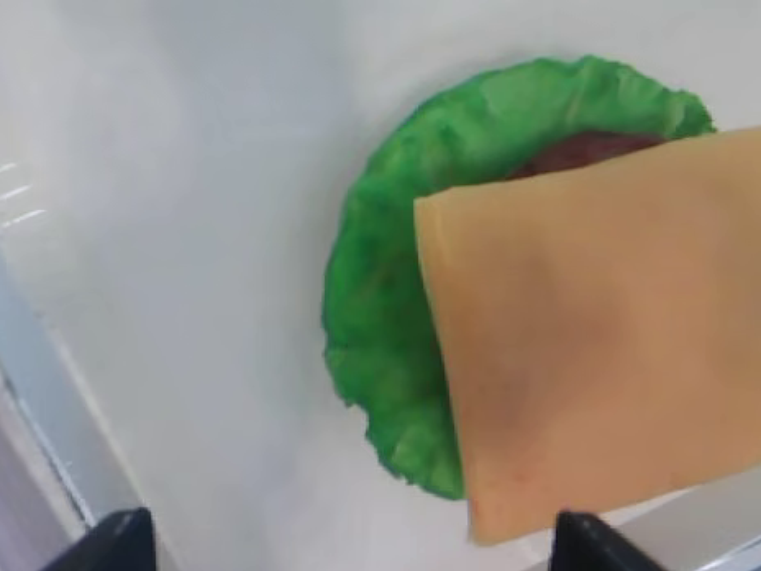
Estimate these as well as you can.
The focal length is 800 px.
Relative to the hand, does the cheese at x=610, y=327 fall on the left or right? right
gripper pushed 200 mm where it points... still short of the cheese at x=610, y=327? No
